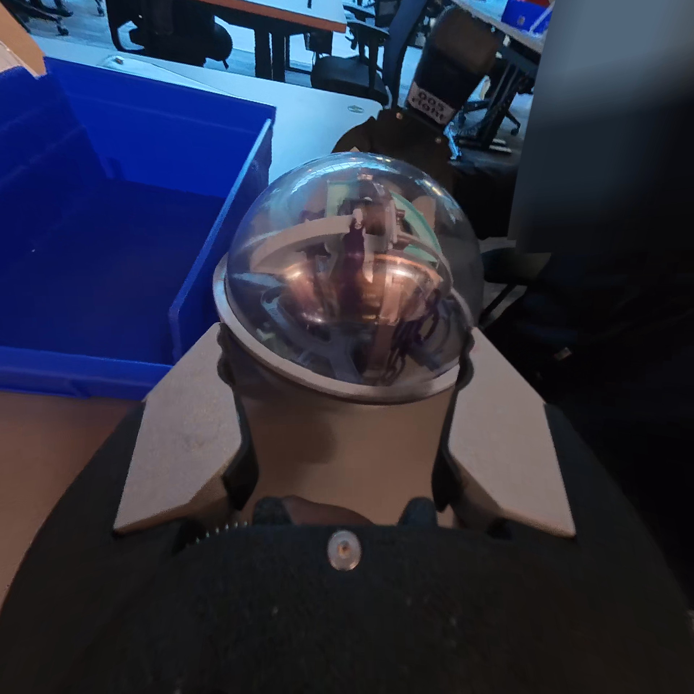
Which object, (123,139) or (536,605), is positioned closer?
(536,605)

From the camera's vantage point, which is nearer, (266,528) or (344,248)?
(266,528)

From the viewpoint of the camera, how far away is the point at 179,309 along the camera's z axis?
0.138 m

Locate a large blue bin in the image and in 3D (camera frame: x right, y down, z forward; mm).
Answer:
(221, 225), at (-76, -74, 177)

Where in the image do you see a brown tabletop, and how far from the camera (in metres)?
(45,450), 0.184 metres

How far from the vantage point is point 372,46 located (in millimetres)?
1505

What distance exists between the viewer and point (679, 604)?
4.7 centimetres

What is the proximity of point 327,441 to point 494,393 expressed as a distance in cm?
15.2

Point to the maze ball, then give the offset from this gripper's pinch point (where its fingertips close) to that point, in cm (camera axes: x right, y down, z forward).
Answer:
(345, 270), offset (0.0, -1.7, -2.9)

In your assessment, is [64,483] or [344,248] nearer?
[344,248]

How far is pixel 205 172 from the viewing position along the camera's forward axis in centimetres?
33.8

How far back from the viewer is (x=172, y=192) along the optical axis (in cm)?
34.9

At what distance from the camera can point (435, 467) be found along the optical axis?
7.9cm

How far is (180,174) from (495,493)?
429 millimetres

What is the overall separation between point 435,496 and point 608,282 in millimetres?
288

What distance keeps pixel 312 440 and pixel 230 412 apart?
0.144 m

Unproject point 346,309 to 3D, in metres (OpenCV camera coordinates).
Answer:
(0.000, -0.016, 0.122)

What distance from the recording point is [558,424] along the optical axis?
78mm

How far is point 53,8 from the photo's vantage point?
2.822 meters

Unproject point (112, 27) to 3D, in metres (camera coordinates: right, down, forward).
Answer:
(-1.193, -1.625, 1.480)
